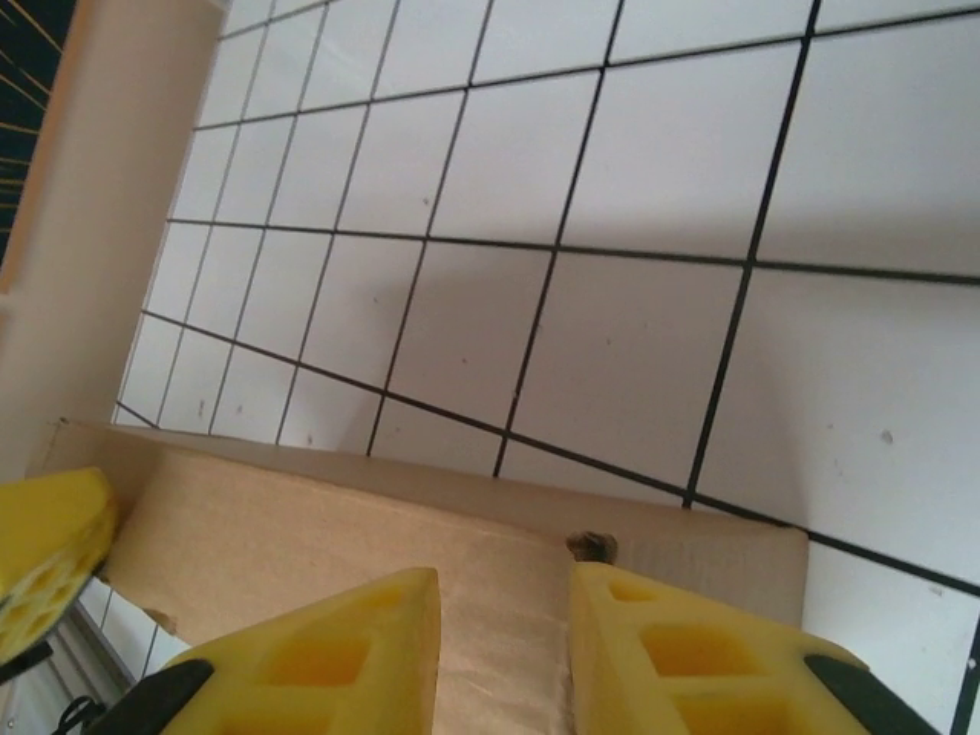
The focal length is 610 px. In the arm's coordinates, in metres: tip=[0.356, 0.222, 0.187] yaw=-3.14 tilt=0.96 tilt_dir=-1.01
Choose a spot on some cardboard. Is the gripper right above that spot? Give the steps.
Cardboard: at (242, 532)
Where the gripper would land: (560, 591)
Error right in the picture ≈ -0.103 m
Error up in the picture ≈ 0.014 m
Picture right, in the arm's axes = (cos(yaw), sin(yaw)) = (cos(-3.14), sin(-3.14)) = (-1.000, -0.002)
Picture up, in the arm's axes = (-sin(yaw), cos(yaw)) = (0.002, -1.000)
Move = error right × picture right + error up × picture up = -0.103 × (-1.000, -0.002) + 0.014 × (0.002, -1.000) = (0.103, -0.014) m
New position = tip + move = (0.356, 0.222) + (0.103, -0.014) = (0.459, 0.208) m
Length of the move = √(0.103² + (-0.014)²) = 0.104 m
Lined up (within 0.02 m)? 0.104 ≥ 0.02, so no
